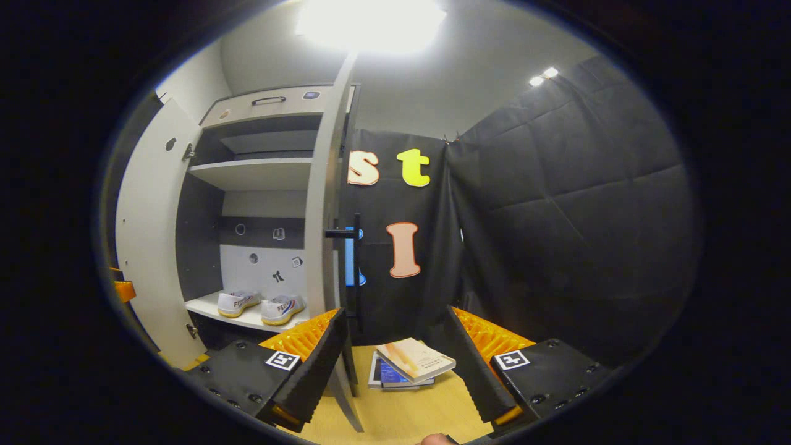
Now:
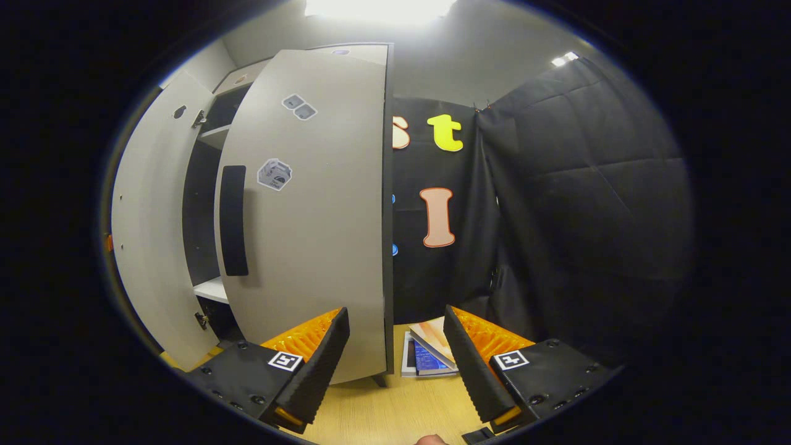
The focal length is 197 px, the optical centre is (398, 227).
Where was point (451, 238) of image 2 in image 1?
[416, 269]
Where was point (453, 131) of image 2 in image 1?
[421, 166]
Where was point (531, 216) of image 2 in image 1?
[491, 247]
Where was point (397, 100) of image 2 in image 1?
[369, 134]
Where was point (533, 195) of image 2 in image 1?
[493, 227]
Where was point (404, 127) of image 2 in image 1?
[374, 163]
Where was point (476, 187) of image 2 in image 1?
[441, 220]
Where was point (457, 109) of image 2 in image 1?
[427, 142]
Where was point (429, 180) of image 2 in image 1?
[396, 215]
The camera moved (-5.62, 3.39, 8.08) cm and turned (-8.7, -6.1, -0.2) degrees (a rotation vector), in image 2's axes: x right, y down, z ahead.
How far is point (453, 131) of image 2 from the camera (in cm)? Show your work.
In image 1: (421, 166)
Lens distortion: too large to triangulate
Estimated depth ~ 102.9 cm
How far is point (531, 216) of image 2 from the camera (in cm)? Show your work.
In image 1: (491, 247)
Lens distortion: too large to triangulate
Estimated depth ~ 70.0 cm
